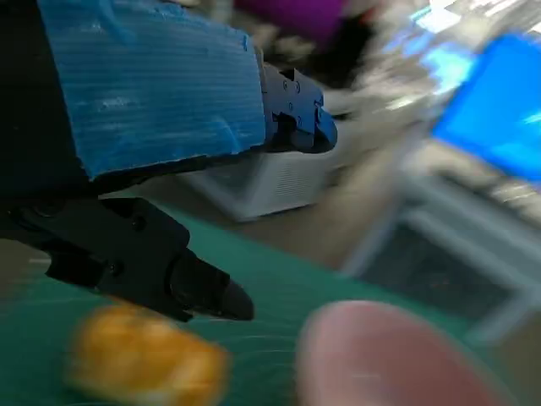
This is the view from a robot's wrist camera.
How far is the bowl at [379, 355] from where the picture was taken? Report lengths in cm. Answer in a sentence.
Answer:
Measured from the camera, the bowl at [379, 355] is 33.2 centimeters away.
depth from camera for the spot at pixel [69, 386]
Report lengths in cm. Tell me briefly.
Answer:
The spot at pixel [69, 386] sits 24.3 centimeters from the camera.
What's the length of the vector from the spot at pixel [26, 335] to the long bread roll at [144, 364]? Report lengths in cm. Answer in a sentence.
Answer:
The actual distance between the spot at pixel [26, 335] and the long bread roll at [144, 364] is close to 11.4 centimeters.
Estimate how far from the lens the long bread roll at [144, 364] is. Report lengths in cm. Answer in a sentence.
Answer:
The long bread roll at [144, 364] lies at roughly 22.0 centimeters from the camera.
